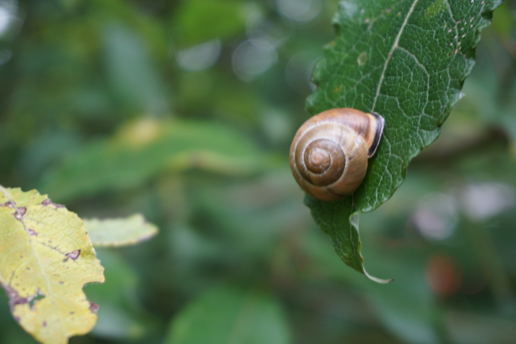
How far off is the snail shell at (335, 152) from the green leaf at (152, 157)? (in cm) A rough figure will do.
10 cm
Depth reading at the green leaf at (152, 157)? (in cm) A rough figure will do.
21 cm
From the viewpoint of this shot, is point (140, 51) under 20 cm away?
No
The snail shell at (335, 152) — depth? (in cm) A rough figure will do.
13 cm
